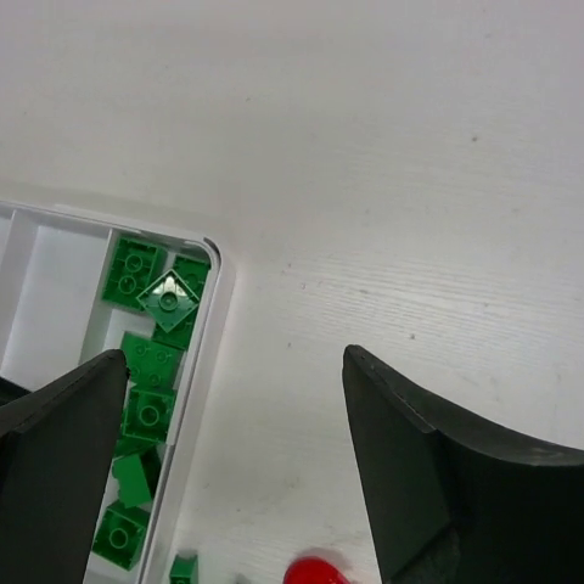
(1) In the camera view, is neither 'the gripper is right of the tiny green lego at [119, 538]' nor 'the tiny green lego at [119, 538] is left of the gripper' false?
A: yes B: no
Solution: A
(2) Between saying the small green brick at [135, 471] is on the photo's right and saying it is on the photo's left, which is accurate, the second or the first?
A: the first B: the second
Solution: B
